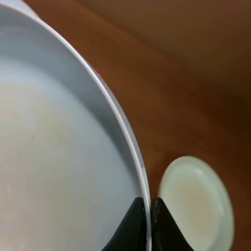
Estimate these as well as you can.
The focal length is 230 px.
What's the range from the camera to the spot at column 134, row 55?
Roughly 51.1 cm.
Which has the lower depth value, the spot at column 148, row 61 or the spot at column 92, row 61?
The spot at column 92, row 61 is closer to the camera.
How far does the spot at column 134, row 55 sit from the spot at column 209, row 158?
About 28.7 cm.
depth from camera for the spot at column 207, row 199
About 42.8 cm.
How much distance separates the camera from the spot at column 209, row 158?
It's about 49.1 cm away.
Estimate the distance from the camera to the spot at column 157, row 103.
47.7 cm from the camera.
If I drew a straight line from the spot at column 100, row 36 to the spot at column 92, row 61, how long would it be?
Somewhere around 8.2 cm.
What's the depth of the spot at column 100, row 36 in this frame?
Around 47.6 cm.
